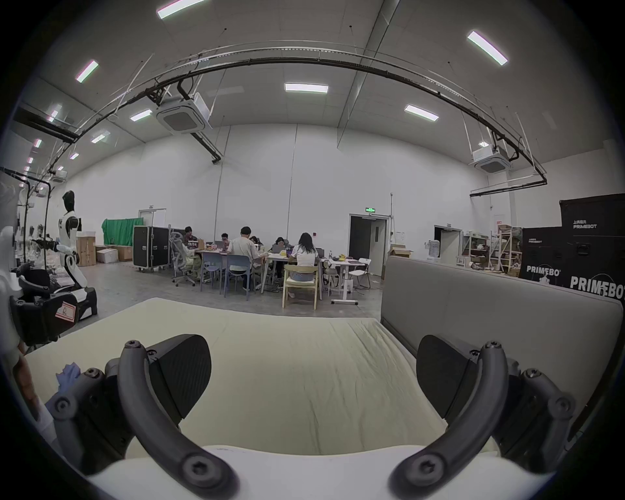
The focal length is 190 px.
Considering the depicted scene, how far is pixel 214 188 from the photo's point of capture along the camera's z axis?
5790 millimetres

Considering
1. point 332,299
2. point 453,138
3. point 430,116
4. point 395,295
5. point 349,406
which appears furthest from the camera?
point 453,138

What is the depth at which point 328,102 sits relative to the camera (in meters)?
4.585

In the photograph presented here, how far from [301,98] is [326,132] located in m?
1.790

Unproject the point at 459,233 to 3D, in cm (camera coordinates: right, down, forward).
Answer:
(681.4, -79.6, 680.9)

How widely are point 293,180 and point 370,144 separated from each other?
3.318 metres

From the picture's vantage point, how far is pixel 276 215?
5989mm

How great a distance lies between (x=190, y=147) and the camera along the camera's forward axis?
5625 millimetres

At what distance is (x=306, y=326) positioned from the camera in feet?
3.976

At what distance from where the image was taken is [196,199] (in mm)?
5754

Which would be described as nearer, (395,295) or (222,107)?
(395,295)

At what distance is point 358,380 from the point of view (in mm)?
654

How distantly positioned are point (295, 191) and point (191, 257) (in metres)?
3.893

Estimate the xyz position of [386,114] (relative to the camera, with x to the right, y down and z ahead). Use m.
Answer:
(2.482, -4.521, 4.771)

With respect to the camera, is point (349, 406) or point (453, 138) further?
point (453, 138)

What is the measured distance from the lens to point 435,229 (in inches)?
288.50

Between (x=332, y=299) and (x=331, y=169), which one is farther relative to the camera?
(x=331, y=169)

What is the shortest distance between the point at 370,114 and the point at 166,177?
8049mm

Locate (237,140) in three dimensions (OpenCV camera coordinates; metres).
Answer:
(-2.804, -4.098, 5.762)

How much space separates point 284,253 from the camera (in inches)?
160.71

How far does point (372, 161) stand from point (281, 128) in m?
3.638

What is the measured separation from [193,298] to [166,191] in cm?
570.2

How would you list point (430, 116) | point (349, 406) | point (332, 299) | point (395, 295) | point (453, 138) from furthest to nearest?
point (453, 138)
point (430, 116)
point (332, 299)
point (395, 295)
point (349, 406)
